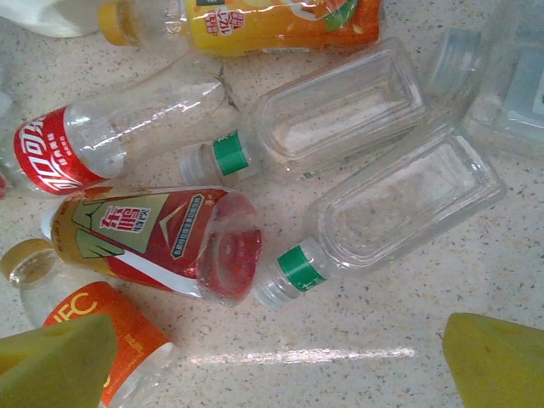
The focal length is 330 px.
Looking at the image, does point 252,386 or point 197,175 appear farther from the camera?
point 252,386

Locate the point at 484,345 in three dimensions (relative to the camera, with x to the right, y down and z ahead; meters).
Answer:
(0.049, 0.032, 0.077)

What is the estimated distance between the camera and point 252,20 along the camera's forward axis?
0.701 feet

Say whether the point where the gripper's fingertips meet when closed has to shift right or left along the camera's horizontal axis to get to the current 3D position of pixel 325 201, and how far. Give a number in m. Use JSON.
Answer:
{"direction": "right", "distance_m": 0.030}

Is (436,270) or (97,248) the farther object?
(436,270)

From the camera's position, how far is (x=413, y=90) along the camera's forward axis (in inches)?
7.47

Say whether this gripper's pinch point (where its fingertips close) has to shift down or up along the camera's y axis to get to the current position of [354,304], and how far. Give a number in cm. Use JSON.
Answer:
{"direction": "down", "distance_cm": 3.8}

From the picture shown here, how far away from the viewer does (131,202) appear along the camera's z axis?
206 millimetres

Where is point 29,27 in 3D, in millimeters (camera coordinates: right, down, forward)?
(-209, -154, 282)

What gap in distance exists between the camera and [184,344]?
27.7 cm

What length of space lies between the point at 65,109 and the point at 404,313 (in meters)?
0.286

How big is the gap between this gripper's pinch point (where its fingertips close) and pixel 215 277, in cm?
9.2

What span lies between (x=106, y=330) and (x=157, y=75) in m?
0.189

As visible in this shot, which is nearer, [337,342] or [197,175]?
[197,175]

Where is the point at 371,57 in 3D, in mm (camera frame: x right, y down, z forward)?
(57, -88, 194)

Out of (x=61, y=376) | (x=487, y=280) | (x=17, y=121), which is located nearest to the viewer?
(x=61, y=376)

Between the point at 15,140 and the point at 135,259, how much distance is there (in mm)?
143

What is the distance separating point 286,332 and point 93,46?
0.301 meters

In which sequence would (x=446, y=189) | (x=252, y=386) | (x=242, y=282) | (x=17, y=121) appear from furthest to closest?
1. (x=17, y=121)
2. (x=252, y=386)
3. (x=242, y=282)
4. (x=446, y=189)

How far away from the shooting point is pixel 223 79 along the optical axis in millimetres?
226

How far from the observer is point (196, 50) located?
0.761 feet

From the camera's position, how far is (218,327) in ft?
0.888

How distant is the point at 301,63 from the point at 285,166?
0.102 meters

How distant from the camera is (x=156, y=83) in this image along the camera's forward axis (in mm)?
228

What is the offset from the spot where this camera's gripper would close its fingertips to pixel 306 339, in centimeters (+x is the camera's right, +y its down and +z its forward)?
(2.4, 6.7, 16.3)

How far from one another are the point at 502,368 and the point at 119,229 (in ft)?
0.633

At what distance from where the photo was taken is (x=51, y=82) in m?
0.306
